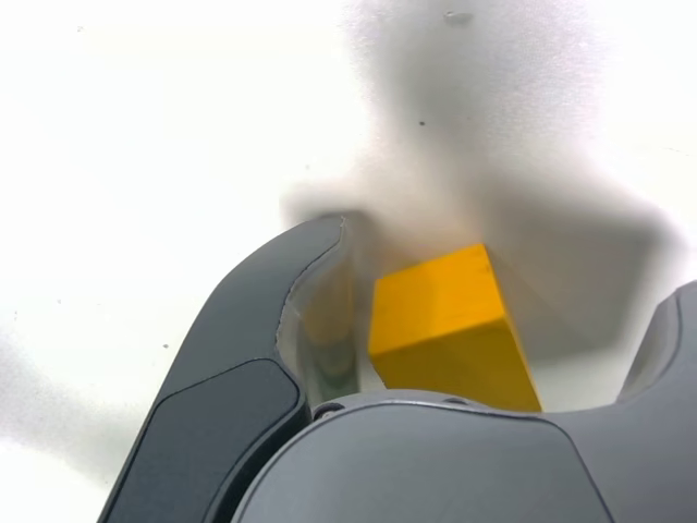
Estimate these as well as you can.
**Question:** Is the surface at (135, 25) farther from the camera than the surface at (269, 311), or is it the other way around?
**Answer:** the surface at (135, 25)

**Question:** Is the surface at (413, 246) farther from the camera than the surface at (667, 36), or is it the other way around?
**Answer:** the surface at (413, 246)

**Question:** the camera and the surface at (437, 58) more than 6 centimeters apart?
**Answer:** yes

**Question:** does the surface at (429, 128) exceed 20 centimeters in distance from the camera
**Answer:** no

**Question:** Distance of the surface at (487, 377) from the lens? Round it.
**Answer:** 12 centimeters

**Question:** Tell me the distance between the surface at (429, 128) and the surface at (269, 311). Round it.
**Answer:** 7 centimeters

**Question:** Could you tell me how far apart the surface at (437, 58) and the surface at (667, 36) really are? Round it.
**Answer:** 6 centimeters

